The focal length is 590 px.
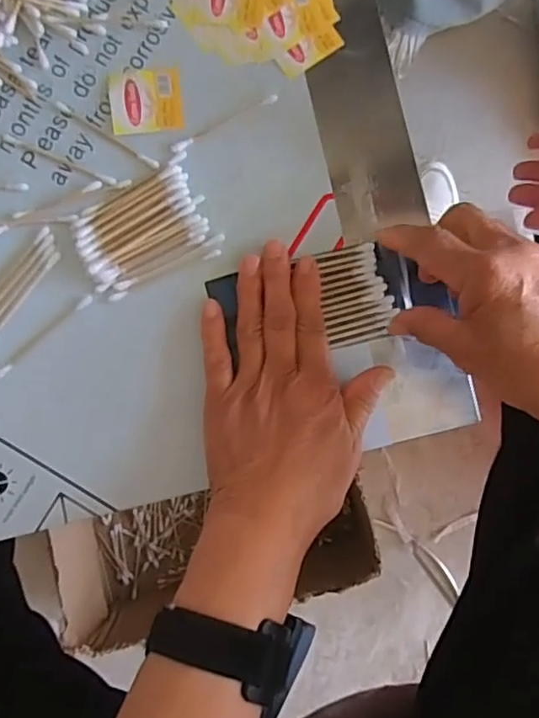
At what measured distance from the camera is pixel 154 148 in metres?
0.366

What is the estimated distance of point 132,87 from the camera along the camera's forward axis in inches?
14.36

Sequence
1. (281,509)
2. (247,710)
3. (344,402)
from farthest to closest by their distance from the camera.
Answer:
(344,402) → (281,509) → (247,710)

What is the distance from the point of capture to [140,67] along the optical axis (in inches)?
14.50

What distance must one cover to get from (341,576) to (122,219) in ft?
1.525

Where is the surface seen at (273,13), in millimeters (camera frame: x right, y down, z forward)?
(2, -217, 366)

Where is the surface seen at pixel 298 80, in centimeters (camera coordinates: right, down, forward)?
(1.8, -17.6, 36.8)

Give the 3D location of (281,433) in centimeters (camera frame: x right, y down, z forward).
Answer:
(0.7, 4.1, 32.8)

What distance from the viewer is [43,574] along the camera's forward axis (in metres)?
0.663

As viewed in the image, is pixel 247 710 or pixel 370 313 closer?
pixel 247 710

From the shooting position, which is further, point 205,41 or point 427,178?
point 427,178

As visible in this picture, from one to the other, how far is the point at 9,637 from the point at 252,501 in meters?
0.322

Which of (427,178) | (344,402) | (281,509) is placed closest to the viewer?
(281,509)

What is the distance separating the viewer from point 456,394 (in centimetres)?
36.7

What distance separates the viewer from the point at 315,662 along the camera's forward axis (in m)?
0.809

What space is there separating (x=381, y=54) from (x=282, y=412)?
23.6 cm

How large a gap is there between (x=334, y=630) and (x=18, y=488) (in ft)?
1.902

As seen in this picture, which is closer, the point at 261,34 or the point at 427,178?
the point at 261,34

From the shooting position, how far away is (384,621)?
80.7 cm

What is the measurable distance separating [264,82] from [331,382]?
7.63 inches

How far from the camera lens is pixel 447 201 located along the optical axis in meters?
0.778

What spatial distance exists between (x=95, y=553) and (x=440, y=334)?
1.989 ft

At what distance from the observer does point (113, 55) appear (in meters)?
0.367
